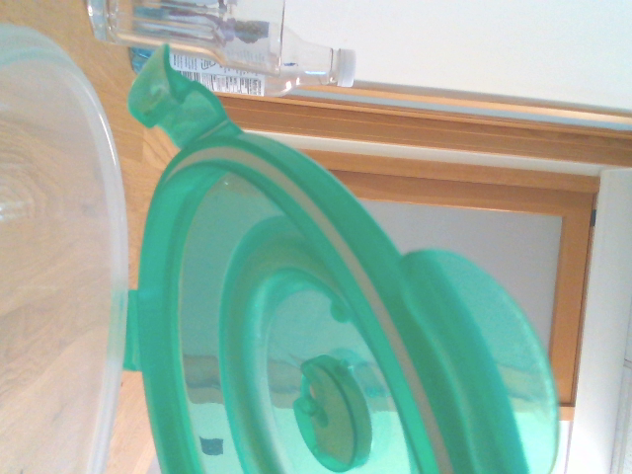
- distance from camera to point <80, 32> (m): 0.4
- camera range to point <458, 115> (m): 2.2
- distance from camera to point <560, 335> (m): 2.6
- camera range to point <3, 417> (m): 0.3
